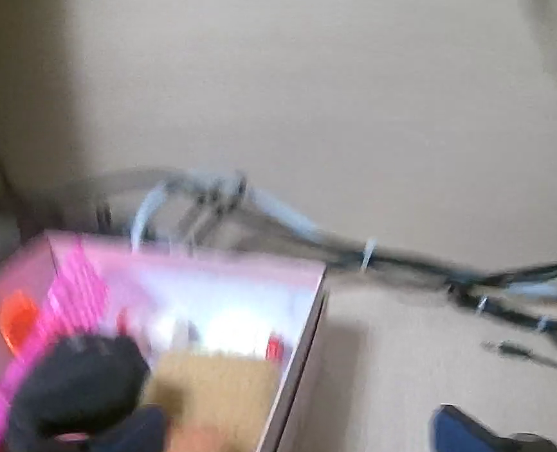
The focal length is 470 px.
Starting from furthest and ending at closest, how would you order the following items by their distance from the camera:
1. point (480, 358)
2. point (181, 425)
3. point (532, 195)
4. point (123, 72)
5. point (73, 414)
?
point (123, 72)
point (532, 195)
point (480, 358)
point (181, 425)
point (73, 414)

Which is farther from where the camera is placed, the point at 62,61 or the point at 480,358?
the point at 62,61

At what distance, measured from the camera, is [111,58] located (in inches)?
14.37

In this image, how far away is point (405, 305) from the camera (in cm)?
34.1

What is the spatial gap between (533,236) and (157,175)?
1.002 feet

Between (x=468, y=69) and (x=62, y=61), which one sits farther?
(x=62, y=61)

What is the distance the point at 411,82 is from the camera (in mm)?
319

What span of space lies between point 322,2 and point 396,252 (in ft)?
0.647

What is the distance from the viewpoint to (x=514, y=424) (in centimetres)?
23.1

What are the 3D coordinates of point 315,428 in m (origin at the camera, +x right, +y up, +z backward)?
(0.019, -0.107, -0.238)

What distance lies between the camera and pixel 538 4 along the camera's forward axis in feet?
0.892

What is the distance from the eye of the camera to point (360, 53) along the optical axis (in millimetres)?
320

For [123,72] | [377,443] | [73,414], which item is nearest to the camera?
[73,414]

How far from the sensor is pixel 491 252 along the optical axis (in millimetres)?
346

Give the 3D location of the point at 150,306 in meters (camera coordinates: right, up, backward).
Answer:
(-0.082, -0.050, -0.297)

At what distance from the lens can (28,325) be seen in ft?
0.873

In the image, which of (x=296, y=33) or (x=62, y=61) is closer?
(x=296, y=33)

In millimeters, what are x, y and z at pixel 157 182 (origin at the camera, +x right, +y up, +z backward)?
(-100, 38, -394)

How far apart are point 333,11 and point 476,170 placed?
15.3 centimetres

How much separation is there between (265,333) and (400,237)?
14.3cm

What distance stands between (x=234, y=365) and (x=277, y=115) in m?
0.209

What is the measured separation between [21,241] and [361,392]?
14.13 inches

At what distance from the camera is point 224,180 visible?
35.1cm
